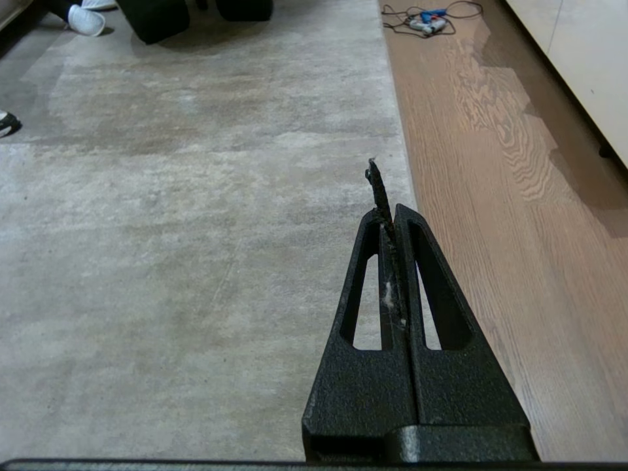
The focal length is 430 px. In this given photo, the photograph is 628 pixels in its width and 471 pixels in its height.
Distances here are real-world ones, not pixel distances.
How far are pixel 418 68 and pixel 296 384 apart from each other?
3.854 feet

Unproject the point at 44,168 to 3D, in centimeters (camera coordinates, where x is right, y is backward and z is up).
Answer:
(-78.5, -132.3, 19.6)

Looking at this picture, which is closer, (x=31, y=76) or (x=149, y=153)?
(x=149, y=153)

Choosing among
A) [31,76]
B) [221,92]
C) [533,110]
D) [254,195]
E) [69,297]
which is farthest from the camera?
[31,76]

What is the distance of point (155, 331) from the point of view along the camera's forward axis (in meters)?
0.902

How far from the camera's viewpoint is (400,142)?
3.943 ft

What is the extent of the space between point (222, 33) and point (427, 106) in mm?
993

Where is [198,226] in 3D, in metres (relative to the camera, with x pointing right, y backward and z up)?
(-0.282, -1.083, 0.023)

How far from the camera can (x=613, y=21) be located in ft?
2.868

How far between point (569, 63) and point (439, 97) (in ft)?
1.260

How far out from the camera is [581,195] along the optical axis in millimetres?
992

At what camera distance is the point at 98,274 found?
102.4cm

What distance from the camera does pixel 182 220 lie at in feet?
3.625

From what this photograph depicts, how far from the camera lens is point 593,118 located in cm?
98.6

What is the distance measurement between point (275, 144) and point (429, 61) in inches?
26.41

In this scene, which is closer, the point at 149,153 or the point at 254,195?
the point at 254,195

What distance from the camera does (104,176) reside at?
1261 mm

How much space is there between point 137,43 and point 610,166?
5.930 ft

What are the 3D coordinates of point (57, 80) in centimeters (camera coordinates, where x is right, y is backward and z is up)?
(-95.1, -168.2, 57.8)

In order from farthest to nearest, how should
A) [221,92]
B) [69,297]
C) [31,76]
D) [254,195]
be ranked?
1. [31,76]
2. [221,92]
3. [254,195]
4. [69,297]

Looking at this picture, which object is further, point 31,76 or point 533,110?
point 31,76

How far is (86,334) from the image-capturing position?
92.1cm

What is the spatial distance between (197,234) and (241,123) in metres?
0.457
